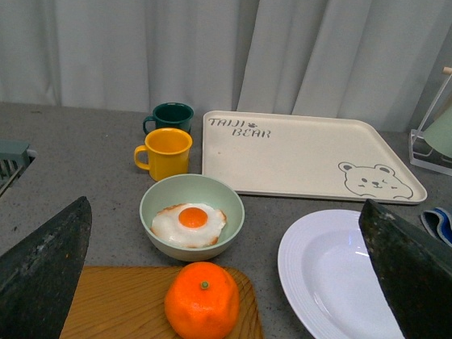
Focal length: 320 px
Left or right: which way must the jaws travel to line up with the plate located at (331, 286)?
From what I can see, right.
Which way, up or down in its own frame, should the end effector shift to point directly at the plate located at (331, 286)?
To aim directly at the plate located at (331, 286), the end effector must shift, in its own frame, down.
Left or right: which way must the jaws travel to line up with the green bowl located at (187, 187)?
From what I can see, left.
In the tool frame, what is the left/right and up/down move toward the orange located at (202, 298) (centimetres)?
To center the orange located at (202, 298) on the tool axis, the gripper moves 0.2 cm to the left and 19.8 cm down.
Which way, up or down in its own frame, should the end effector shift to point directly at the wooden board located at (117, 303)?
Go down.
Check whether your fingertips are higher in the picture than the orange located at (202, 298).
Yes.
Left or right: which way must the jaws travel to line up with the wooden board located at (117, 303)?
From what I can see, left.
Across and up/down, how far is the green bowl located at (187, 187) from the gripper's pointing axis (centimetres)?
Go 1.8 cm to the left and 21.3 cm down.
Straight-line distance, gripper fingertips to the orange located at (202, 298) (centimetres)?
Distance is 22.6 cm.
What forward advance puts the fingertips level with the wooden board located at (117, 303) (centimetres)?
13.7 cm in the pointing direction.
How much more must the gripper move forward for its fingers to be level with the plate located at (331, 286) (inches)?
About 6.7 in, forward only.
